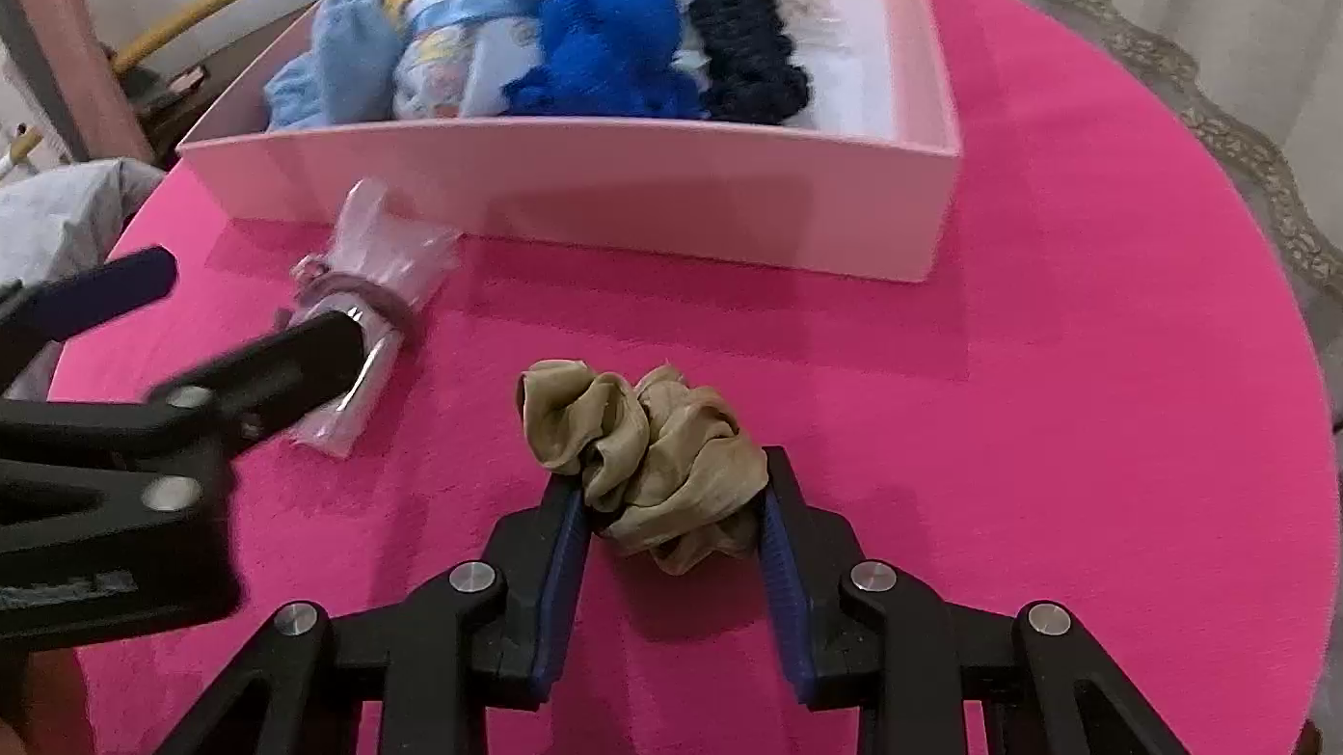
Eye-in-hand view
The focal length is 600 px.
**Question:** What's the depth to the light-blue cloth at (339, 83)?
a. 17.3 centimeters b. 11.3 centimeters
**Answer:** a

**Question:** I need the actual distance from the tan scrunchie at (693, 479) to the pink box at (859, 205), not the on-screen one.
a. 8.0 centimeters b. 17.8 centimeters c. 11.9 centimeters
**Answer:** a

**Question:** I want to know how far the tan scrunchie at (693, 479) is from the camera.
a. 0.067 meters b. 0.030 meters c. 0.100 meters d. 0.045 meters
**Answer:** c

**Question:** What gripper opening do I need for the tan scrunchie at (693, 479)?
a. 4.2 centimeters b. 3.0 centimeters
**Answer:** b

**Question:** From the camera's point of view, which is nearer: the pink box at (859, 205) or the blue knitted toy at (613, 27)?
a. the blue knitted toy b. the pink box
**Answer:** b

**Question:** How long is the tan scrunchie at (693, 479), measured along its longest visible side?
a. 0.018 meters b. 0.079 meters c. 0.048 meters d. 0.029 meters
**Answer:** c

